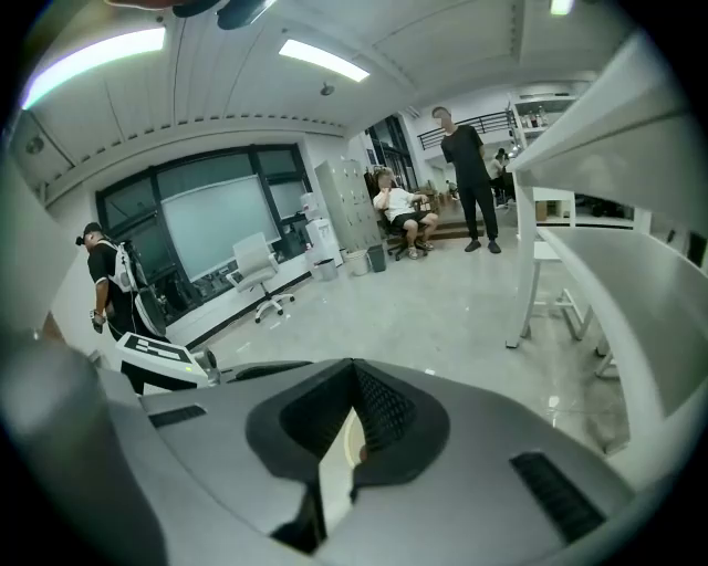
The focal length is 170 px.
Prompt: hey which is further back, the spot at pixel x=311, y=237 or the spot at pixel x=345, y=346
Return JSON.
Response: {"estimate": "spot at pixel x=311, y=237"}

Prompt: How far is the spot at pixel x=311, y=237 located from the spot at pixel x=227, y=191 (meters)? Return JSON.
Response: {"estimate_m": 1.59}

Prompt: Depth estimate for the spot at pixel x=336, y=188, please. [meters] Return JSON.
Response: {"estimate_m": 2.71}

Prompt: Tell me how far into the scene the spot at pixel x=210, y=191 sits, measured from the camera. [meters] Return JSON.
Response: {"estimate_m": 1.90}

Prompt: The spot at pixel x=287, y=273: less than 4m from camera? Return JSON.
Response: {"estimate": true}

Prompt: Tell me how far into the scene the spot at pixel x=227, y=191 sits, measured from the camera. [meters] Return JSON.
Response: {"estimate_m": 2.09}

